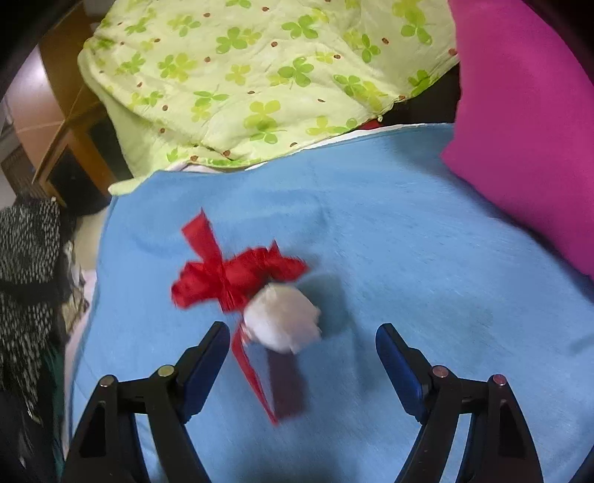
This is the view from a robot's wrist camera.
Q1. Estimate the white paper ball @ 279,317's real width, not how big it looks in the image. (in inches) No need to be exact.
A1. About 2 inches, judging by the image.

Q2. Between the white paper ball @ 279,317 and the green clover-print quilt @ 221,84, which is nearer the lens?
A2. Pretty sure it's the white paper ball.

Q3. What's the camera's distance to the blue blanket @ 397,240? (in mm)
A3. 209 millimetres.

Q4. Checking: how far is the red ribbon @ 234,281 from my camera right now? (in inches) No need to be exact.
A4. Close to 8 inches.

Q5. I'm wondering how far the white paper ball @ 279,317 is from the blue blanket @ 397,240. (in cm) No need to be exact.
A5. Just about 14 centimetres.

